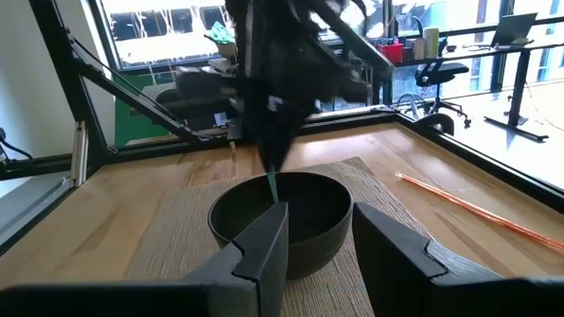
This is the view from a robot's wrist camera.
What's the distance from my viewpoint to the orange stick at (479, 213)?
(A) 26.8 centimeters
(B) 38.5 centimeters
(B) 38.5 centimeters
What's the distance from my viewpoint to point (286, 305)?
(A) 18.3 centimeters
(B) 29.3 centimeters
(B) 29.3 centimeters
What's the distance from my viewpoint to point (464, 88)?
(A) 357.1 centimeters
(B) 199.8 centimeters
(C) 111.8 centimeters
(A) 357.1 centimeters
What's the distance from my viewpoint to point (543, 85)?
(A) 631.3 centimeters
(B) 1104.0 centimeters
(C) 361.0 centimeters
(C) 361.0 centimeters
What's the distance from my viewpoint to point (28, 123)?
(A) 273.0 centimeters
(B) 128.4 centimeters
(A) 273.0 centimeters
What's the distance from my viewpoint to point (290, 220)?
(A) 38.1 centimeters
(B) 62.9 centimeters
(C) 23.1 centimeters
(A) 38.1 centimeters
